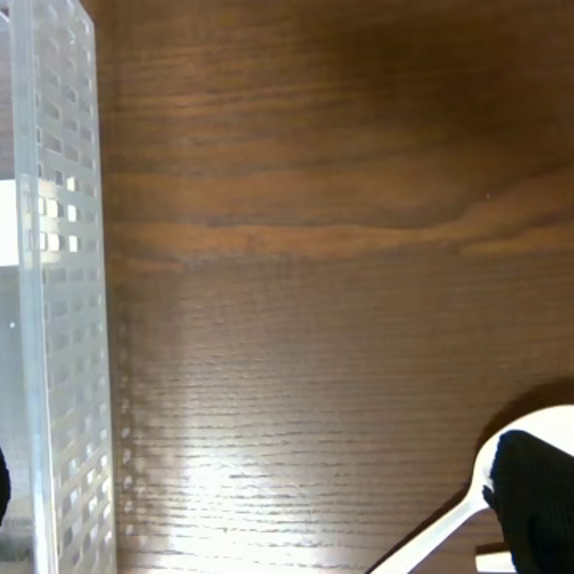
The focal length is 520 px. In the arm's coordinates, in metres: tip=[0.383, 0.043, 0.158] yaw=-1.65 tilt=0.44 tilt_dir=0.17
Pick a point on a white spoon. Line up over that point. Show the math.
White spoon: at (565, 424)
Going straight down, the gripper lands at: (279, 351)
Offset right in the picture ≈ 0.132 m
Offset up in the picture ≈ -0.030 m
Picture right, in the arm's axes = (cos(yaw), sin(yaw)) = (cos(-1.65), sin(-1.65)) = (-0.079, -0.997)
Picture up, in the arm's axes = (-sin(yaw), cos(yaw)) = (0.997, -0.079)
Move = offset right · picture right + offset up · picture up = 0.132 · (-0.079, -0.997) + (-0.030) · (0.997, -0.079) = (-0.040, -0.129) m
Goal = tip + move = (0.383, 0.043) + (-0.040, -0.129) = (0.343, -0.086) m
Length of the move = √((-0.040)² + (-0.129)²) = 0.135 m
Lined up to begin with (within 0.02 m)? 0.135 ≥ 0.02, so no
